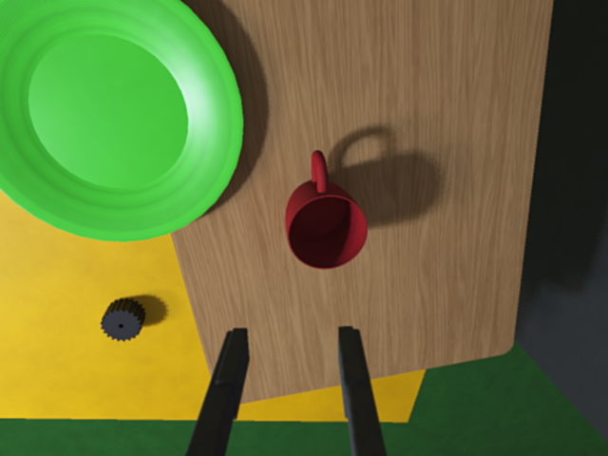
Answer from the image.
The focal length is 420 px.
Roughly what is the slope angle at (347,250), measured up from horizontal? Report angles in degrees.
89
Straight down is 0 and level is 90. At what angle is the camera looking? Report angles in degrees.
25
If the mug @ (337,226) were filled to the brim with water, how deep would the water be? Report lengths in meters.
0.063
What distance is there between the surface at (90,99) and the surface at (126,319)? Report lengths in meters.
0.223
